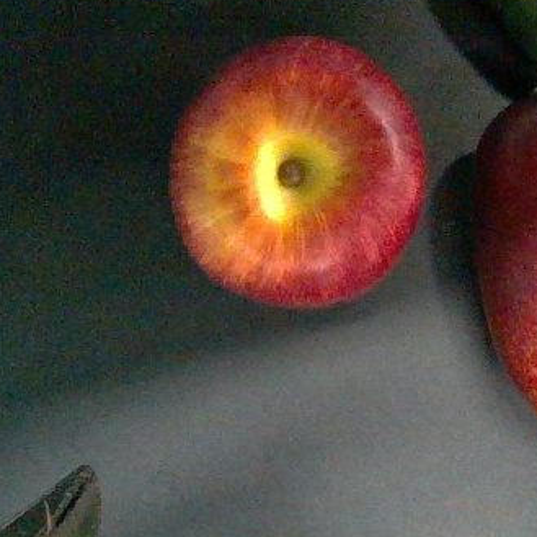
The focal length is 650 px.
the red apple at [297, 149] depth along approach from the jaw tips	10.3 cm
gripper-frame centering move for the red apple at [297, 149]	left: 1.3 cm; up: 2.9 cm
